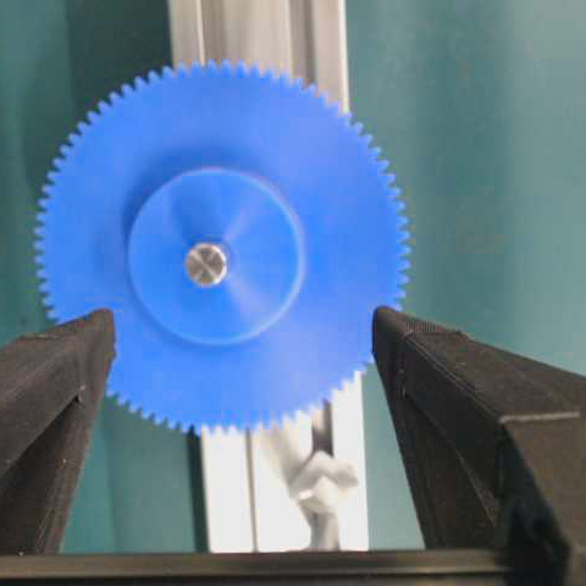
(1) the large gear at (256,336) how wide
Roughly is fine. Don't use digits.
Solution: Twelve centimetres
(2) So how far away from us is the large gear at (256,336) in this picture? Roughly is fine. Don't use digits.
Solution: Twenty-six centimetres
